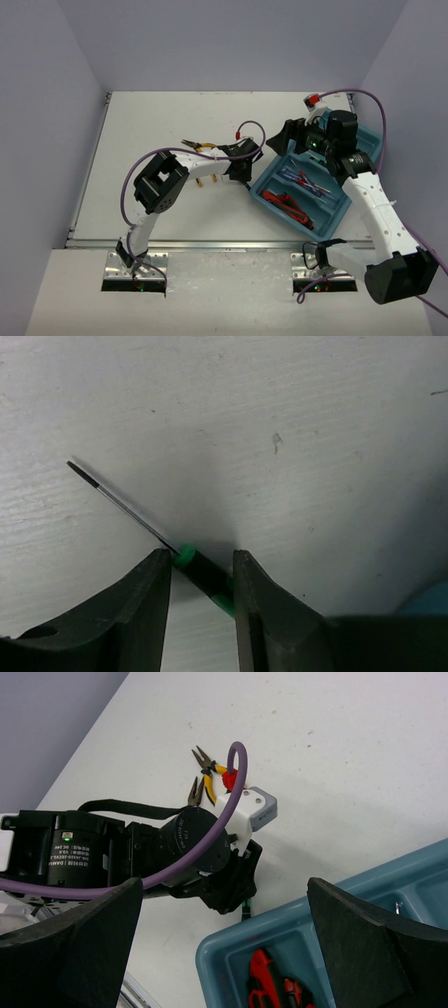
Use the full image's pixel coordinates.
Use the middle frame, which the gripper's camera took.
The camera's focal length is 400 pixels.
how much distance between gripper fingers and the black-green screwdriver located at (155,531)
20 mm.
